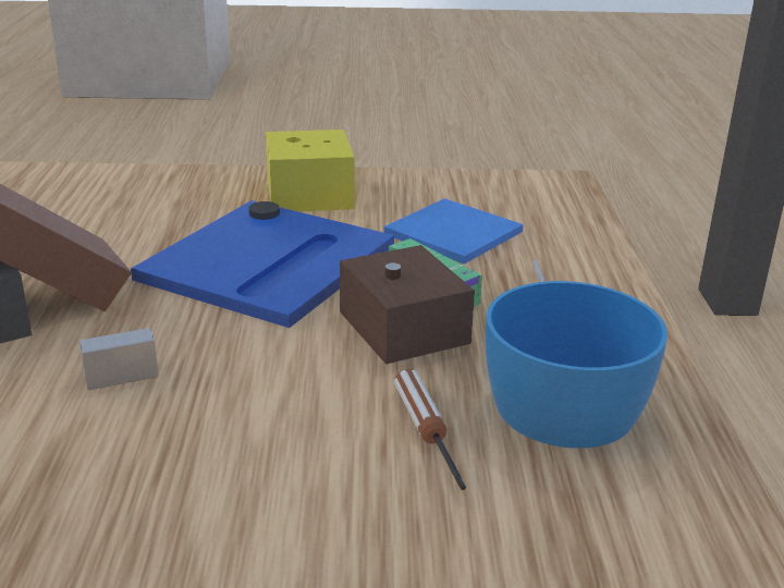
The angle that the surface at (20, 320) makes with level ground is 90°.
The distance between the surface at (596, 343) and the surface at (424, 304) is 0.13 meters.
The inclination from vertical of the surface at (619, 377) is 1°.
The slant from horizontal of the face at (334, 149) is 0°.
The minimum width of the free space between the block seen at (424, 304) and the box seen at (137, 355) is 0.16 meters.
